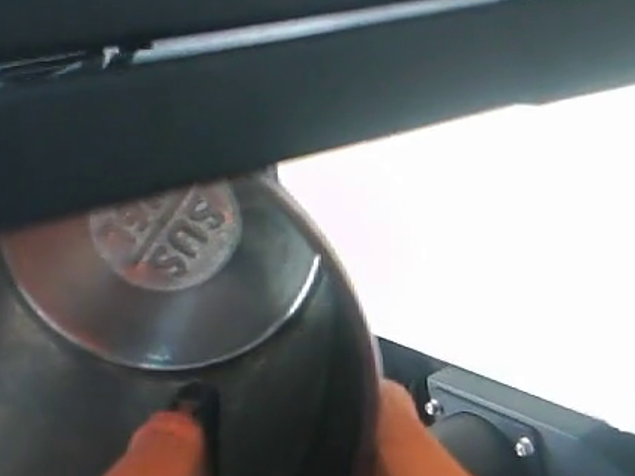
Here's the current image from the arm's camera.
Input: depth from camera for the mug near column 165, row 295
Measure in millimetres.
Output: 154 millimetres
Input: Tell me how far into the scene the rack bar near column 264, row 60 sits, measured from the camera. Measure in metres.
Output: 0.067 metres
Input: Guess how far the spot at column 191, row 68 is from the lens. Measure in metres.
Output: 0.065 metres
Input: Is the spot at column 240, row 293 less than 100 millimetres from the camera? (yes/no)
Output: No
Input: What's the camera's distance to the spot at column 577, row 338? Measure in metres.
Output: 0.357 metres
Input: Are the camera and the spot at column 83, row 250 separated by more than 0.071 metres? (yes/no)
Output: Yes
